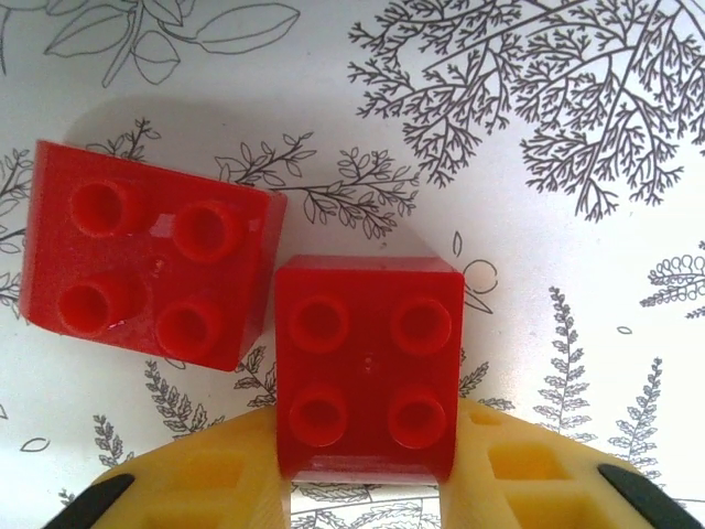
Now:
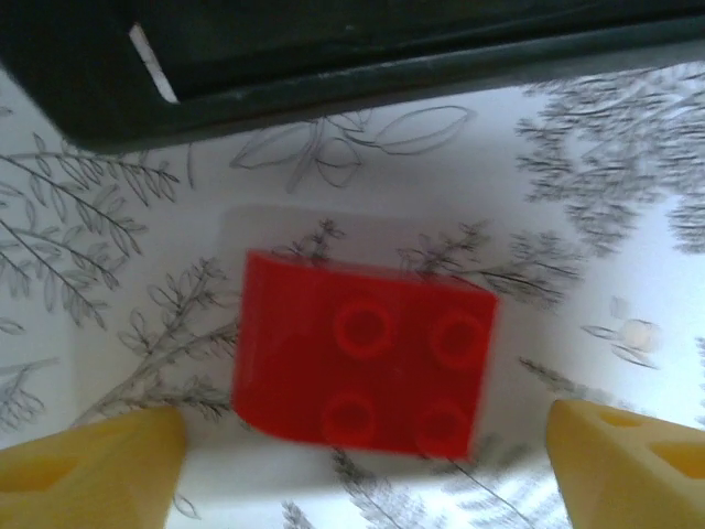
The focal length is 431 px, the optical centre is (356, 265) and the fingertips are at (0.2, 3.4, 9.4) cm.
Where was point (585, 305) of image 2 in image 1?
[420, 237]
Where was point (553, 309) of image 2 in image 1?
[383, 237]
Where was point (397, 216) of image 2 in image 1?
[216, 121]
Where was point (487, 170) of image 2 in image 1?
[315, 78]
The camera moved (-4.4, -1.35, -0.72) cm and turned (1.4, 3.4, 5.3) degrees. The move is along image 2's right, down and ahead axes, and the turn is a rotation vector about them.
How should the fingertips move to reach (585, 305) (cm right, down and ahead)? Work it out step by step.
Match in image 1: (420, 237)
Lens distortion: small
Corrected for the turn = (420, 237) rotated by (-1.4, -3.4, -5.3) degrees = (392, 243)
Disparity in x = 392 − 585 = -193 px
Pixels from centre = 392 − 356 = 36 px
Depth = (focal length × move right − pixels from centre × move ahead) ÷ disparity = (431 × (-4.4) − 36 × (-0.72)) ÷ (-193) = (-1896.4 − (-25.92)) ÷ (-193) = -1870.48 ÷ (-193) = 9.7 cm
Right of the camera = (x − centre x) × depth ÷ focal length = (585 − 356) × 9.7 ÷ 431 = 5.2 cm
Down from the camera = (y − centre y) × depth ÷ focal length = (305 − 265) × 9.7 ÷ 431 = 0.9 cm
Offset = (right, down, depth) − fingertips = (5.2, 0.9, 9.7) − (0.2, 3.4, 9.4) = (5.0, -2.5, 0.3) cm
Is that point where the fingertips would close? no
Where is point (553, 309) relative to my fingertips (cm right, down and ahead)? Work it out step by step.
Match in image 1: (383, 237)
Lens distortion: small
Corrected for the turn = (383, 237) rotated by (-1.4, -3.4, -5.3) degrees = (355, 246)
Disparity in x = 355 − 553 = -198 px
Pixels from centre = 355 − 356 = -1 px
Depth = (focal length × move right − pixels from centre × move ahead) ÷ disparity = (431 × (-4.4) − (-1) × (-0.72)) ÷ (-198) = (-1896.4 − 0.72) ÷ (-198) = -1897.12 ÷ (-198) = 9.6 cm
Right of the camera = (x − centre x) × depth ÷ focal length = (553 − 356) × 9.6 ÷ 431 = 4.4 cm
Down from the camera = (y − centre y) × depth ÷ focal length = (309 − 265) × 9.6 ÷ 431 = 1.0 cm
Offset = (right, down, depth) − fingertips = (4.4, 1.0, 9.6) − (0.2, 3.4, 9.4) = (4.2, -2.4, 0.2) cm
Is that point where the fingertips would close? no
